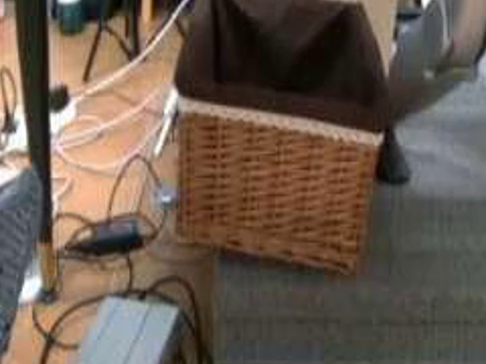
How far from the camera would you say the wicker basket seen at column 274, row 187 is? (Unit: mm) Roughly is fine. Just the number.
967
How long is the wicker basket seen at column 274, row 187 from one end to the other? (Unit: mm) Roughly is fine. Just the number.
280
